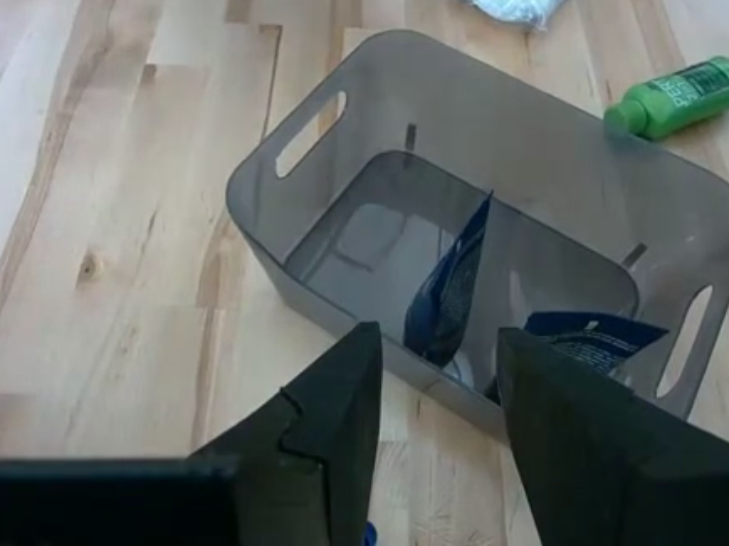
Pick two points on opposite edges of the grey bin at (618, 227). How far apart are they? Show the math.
Real size ≈ 19.6 cm
Edges: (264, 142), (709, 353)
Apparent size = √((709 - 264)² + (353 - 142)²) = 492 px
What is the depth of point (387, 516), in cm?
24.0
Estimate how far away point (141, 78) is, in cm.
35.6
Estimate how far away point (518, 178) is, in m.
0.31
